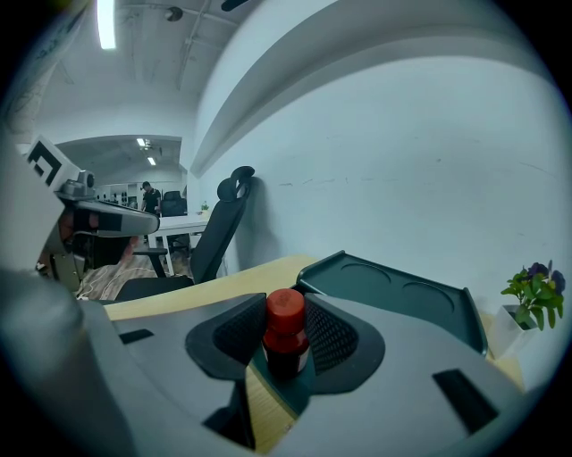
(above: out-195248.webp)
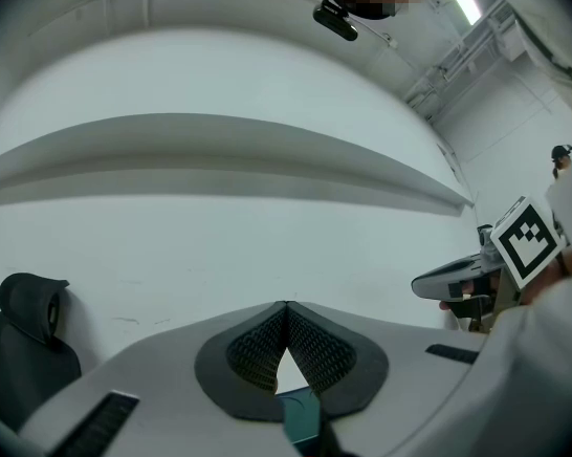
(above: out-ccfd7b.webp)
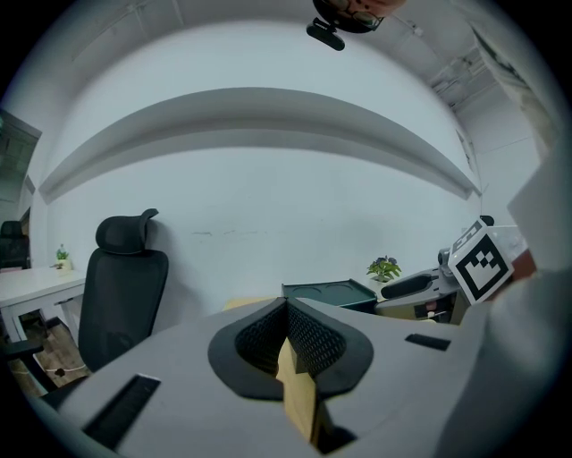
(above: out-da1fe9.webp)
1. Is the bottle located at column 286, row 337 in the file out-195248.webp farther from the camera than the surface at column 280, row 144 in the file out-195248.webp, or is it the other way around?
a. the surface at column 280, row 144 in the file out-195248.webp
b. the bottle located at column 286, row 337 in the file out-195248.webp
a. the surface at column 280, row 144 in the file out-195248.webp
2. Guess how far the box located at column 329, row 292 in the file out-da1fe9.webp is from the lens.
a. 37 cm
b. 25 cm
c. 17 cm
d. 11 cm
a. 37 cm
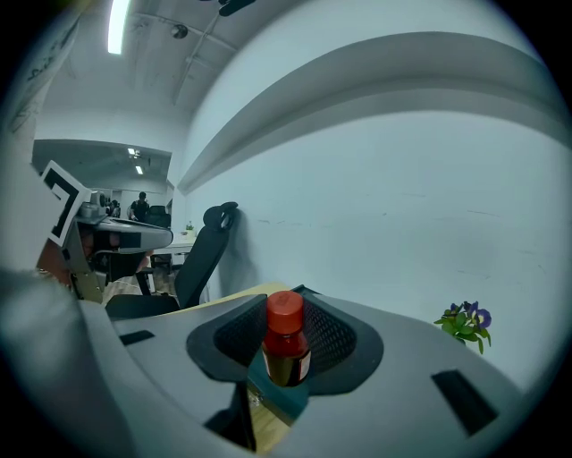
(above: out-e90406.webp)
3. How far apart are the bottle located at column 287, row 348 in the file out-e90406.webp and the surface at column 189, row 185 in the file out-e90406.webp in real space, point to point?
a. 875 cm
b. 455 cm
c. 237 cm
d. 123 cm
c. 237 cm
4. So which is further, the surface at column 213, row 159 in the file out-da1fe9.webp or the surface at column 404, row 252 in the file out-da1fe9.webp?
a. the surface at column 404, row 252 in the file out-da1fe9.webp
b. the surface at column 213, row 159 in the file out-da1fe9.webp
a. the surface at column 404, row 252 in the file out-da1fe9.webp
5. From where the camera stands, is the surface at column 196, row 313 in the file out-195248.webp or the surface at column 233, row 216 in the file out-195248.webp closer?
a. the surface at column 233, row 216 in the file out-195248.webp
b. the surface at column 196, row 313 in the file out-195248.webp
b. the surface at column 196, row 313 in the file out-195248.webp
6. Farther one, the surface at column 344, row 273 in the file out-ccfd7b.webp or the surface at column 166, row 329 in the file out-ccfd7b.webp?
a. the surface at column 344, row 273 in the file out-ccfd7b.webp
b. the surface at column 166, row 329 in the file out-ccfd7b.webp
a. the surface at column 344, row 273 in the file out-ccfd7b.webp
